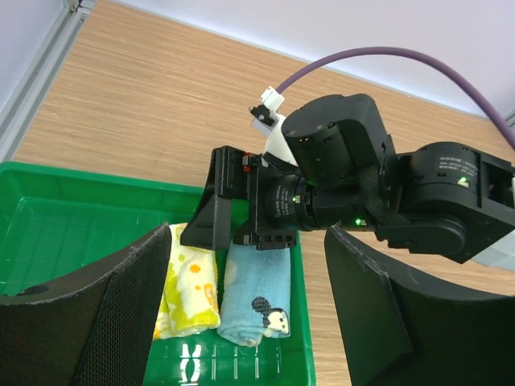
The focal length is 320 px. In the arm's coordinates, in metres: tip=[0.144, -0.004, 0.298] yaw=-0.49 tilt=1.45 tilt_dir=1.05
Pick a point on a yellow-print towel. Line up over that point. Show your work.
Yellow-print towel: at (188, 309)
Where the gripper would land: (187, 322)
Offset right in the image ≈ -0.001 m
Offset up in the image ≈ 0.014 m
Image right, in the arm's axes = (cos(yaw), sin(yaw)) = (cos(-0.49), sin(-0.49)) = (0.882, -0.471)
Image up, in the arm's axes = (-sin(yaw), cos(yaw)) = (0.471, 0.882)
Move = offset right × image right + offset up × image up = -0.001 × (0.882, -0.471) + 0.014 × (0.471, 0.882) = (0.006, 0.013) m
Target = tip + move = (0.144, -0.004) + (0.006, 0.013) = (0.150, 0.009) m
Distance to move = √(0.006² + 0.013²) = 0.014 m
Lined up to begin with (within 0.02 m)? 0.014 < 0.02, so yes
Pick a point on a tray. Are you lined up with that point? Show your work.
Tray: at (65, 219)
Where the gripper would land: (187, 322)
Offset right in the image ≈ -0.162 m
Offset up in the image ≈ 0.125 m
Image right, in the arm's axes = (cos(yaw), sin(yaw)) = (cos(-0.49), sin(-0.49)) = (0.882, -0.471)
Image up, in the arm's axes = (-sin(yaw), cos(yaw)) = (0.471, 0.882)
Move = offset right × image right + offset up × image up = -0.162 × (0.882, -0.471) + 0.125 × (0.471, 0.882) = (-0.084, 0.187) m
Target = tip + move = (0.144, -0.004) + (-0.084, 0.187) = (0.060, 0.183) m
Distance to move = √((-0.084)² + 0.187²) = 0.205 m
Lined up (within 0.02 m)? 0.205 ≥ 0.02, so no
